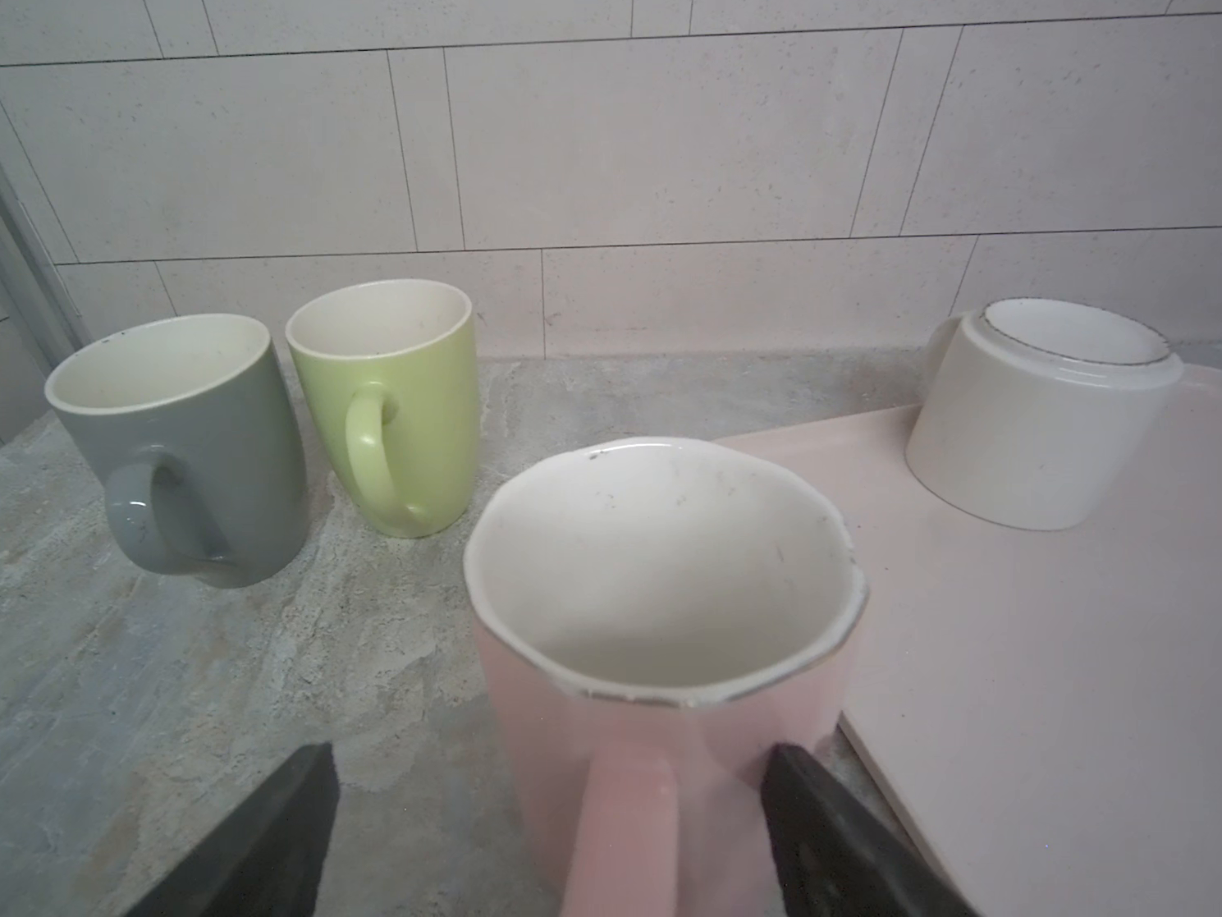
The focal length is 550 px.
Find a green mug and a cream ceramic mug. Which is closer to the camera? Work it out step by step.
Green mug: at (373, 374), depth ≈ 21.4 cm
Cream ceramic mug: at (1052, 378), depth ≈ 23.8 cm
Compare the depths: 21.4 < 23.8
Closer: green mug
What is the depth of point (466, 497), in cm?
28.3
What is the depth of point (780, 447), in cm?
31.4
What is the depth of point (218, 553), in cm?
23.5
